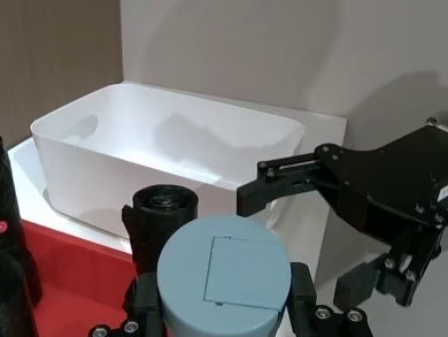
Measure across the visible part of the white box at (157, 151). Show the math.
Actual size ≈ 32.5 cm
Edges: (46, 176), (295, 121)
Size in pixels = √((295 - 46)² + (176 - 121)²) = 255 px
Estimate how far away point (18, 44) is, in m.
0.698
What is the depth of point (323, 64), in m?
0.862
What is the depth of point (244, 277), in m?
0.169
